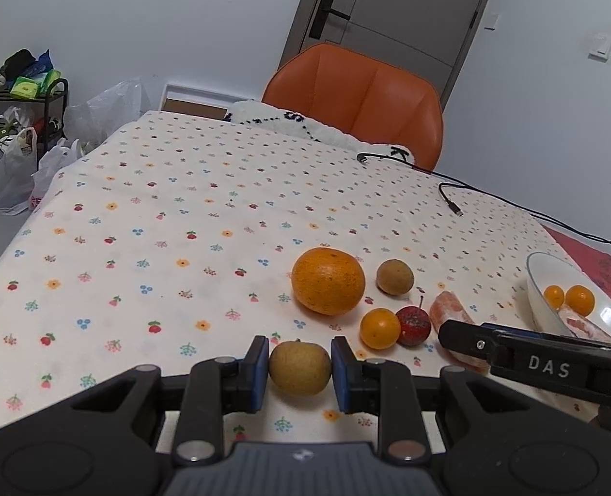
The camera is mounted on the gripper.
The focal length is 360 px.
[INFO] camera proximity the orange chair at (354, 97) vs the small brown round fruit at (299, 375): The small brown round fruit
[INFO] distance camera to the shelf at (47, 98): 1176 millimetres
[INFO] farther from lens, the point at (418, 214) or the point at (364, 3): The point at (364, 3)
[INFO] lens-to-point at (207, 89) distance: 1540 millimetres
[INFO] the point at (341, 236) distance to camera: 306 millimetres
[INFO] the point at (150, 409)/the point at (230, 151) closer to camera: The point at (150, 409)
